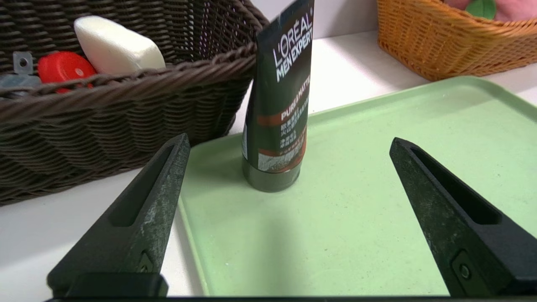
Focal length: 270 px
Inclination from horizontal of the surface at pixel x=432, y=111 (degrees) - 1°
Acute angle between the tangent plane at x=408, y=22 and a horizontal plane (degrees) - 69°
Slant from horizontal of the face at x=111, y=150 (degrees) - 73°
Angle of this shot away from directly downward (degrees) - 43°
